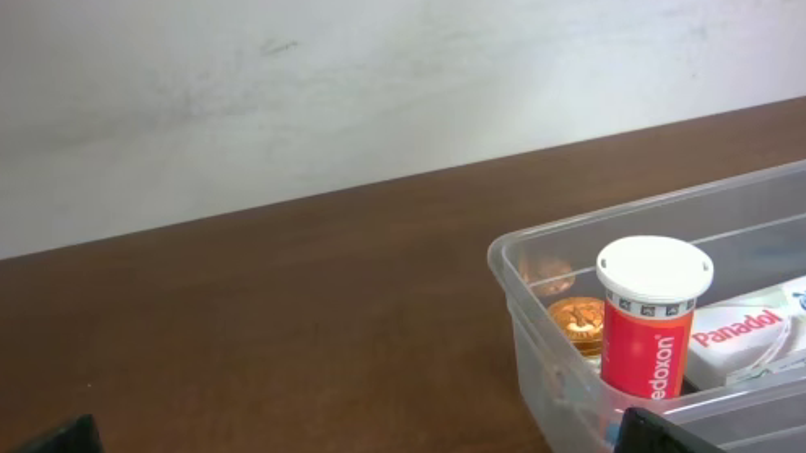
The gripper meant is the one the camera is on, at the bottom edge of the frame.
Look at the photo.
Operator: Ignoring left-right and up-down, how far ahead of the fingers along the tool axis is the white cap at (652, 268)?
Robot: 3.3 in.
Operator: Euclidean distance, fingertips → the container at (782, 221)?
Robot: 12.7 in.
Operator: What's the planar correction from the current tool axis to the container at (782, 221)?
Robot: Right by 9.5 in, down by 1.7 in.
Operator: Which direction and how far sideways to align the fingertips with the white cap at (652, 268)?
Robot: Right by 3.8 in.
